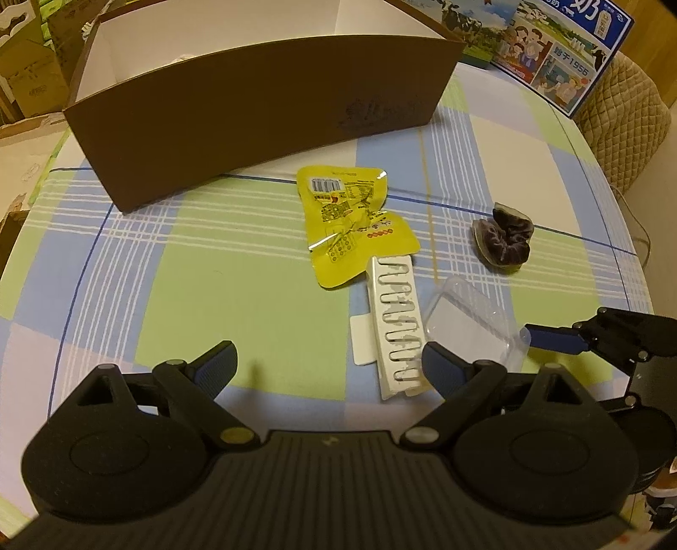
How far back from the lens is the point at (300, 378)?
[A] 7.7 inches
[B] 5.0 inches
A
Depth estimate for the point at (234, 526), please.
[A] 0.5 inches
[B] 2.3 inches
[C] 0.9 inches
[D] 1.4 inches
D
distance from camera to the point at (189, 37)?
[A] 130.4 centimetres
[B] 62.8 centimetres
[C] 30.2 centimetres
C
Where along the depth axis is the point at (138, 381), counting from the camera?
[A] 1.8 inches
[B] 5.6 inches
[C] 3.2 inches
C
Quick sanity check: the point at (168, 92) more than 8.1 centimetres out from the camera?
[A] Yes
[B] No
A
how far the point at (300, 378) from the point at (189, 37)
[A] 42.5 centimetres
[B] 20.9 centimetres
A
